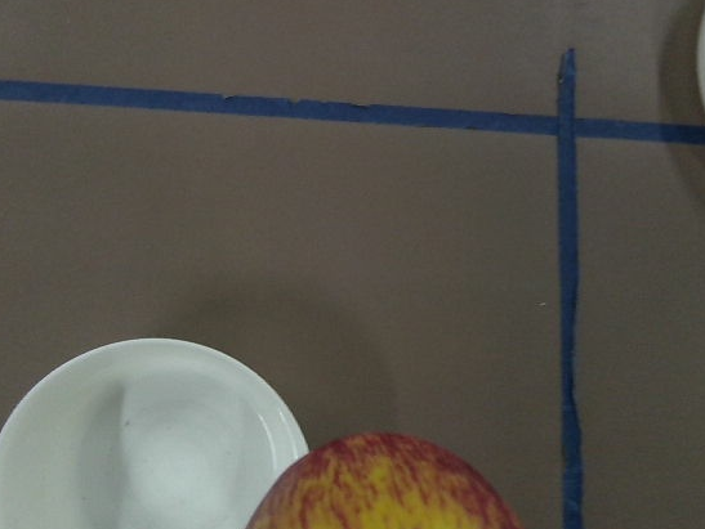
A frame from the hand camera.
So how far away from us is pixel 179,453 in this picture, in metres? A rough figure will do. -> I'd estimate 0.27 m.
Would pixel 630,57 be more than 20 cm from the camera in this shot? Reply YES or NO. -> YES
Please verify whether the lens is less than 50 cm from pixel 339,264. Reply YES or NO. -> YES
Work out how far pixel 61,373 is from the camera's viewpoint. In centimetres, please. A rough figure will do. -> It's about 25 cm away.
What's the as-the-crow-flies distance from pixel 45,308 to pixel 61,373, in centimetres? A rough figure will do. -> My estimate is 4 cm.
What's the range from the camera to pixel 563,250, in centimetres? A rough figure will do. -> Looks like 29 cm.
